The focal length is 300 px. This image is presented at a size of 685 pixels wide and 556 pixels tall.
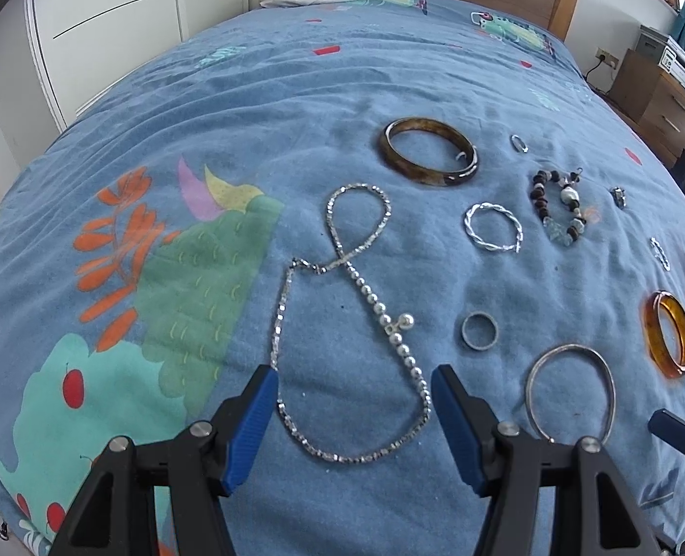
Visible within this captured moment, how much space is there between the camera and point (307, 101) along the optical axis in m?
0.234

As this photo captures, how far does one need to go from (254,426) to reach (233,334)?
5.6 centimetres

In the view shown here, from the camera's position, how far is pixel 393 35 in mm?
430

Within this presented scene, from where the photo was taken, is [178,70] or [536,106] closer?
[536,106]

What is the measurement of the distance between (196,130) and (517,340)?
0.280 metres

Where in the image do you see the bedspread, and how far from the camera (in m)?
(173,122), 0.227 m

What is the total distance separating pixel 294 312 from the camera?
139 millimetres

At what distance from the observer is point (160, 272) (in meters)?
0.149

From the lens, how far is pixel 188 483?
0.167ft

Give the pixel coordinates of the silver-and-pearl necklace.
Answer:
[340,314]

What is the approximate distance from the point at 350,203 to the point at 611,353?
0.188 metres

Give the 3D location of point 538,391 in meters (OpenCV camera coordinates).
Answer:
(0.098, 0.057, 0.121)

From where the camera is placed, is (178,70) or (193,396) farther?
(178,70)

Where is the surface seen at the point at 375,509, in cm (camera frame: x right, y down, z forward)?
(1.2, 9.2, 9.4)

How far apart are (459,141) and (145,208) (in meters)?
0.238

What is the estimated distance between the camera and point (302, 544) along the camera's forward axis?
0.084m

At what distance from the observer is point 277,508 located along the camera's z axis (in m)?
0.092

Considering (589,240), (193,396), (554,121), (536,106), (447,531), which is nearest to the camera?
(447,531)

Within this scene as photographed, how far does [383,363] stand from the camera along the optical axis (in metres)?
0.129
